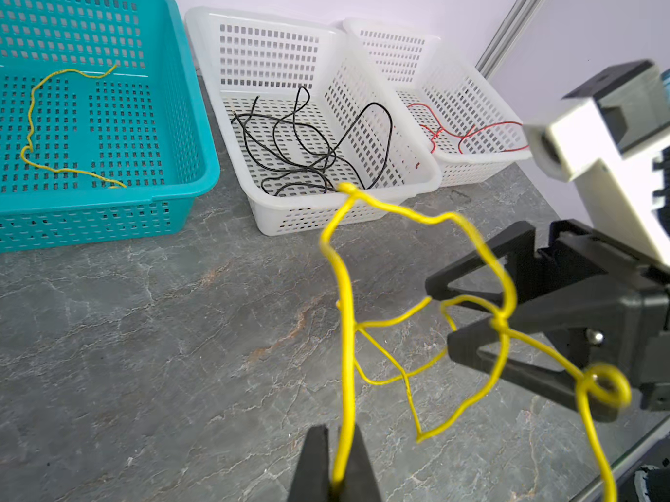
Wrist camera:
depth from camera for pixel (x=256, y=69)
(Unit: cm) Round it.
54 cm
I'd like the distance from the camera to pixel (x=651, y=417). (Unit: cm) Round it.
47 cm
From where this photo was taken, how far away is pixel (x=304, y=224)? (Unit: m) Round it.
0.41 m
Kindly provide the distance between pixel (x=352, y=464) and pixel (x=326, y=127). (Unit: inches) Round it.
22 in
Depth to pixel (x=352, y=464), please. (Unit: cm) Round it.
8 cm
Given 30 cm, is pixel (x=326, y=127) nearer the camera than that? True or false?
false
